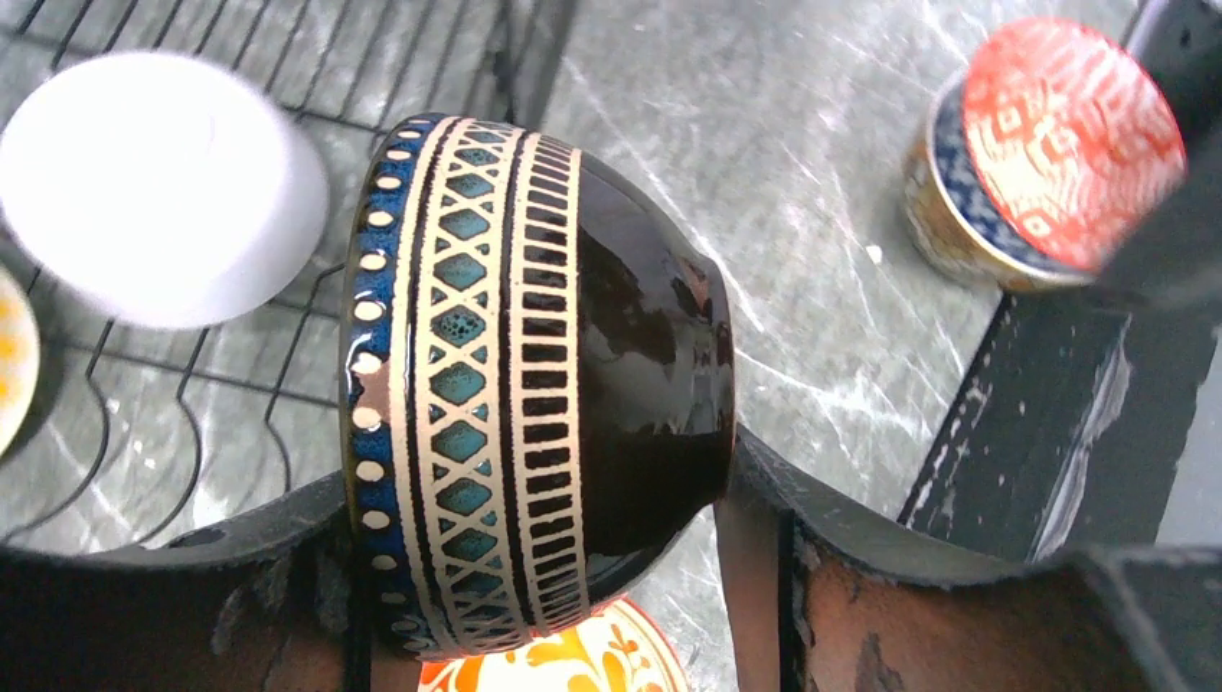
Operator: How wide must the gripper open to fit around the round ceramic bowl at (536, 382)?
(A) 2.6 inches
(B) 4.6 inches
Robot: (A) 2.6 inches
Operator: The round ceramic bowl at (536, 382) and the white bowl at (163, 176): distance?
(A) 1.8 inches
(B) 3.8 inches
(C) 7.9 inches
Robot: (C) 7.9 inches
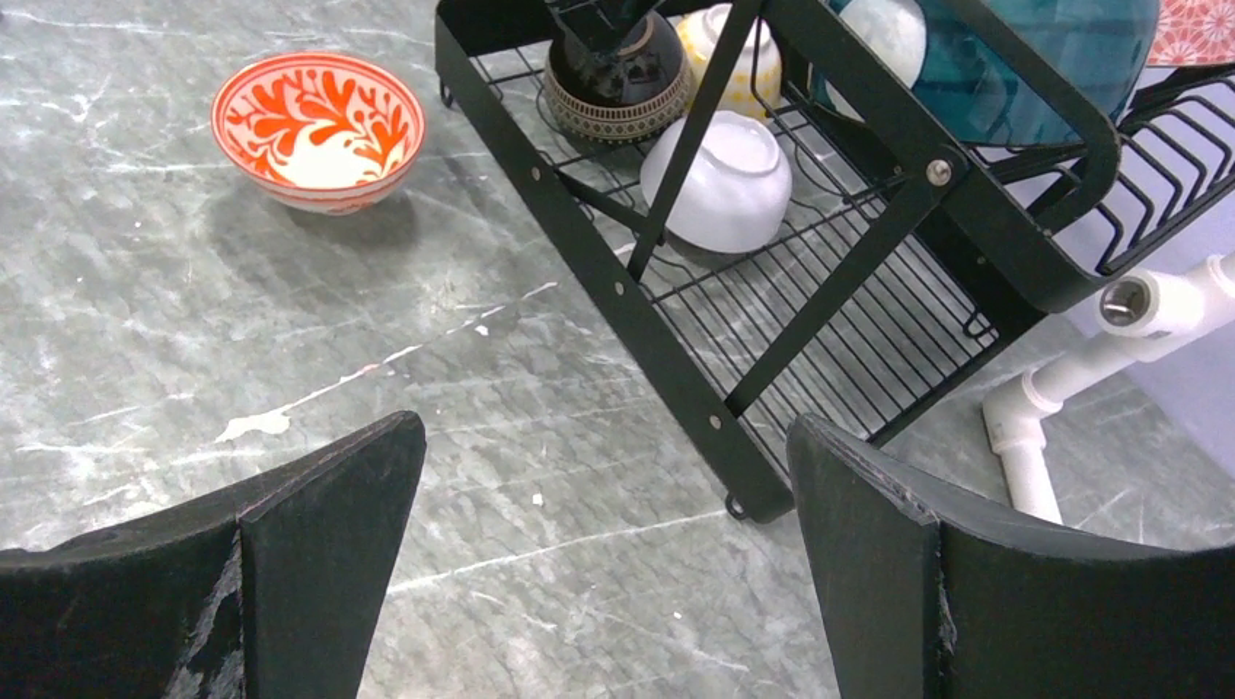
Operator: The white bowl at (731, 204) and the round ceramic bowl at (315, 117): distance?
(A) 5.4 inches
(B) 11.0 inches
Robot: (B) 11.0 inches
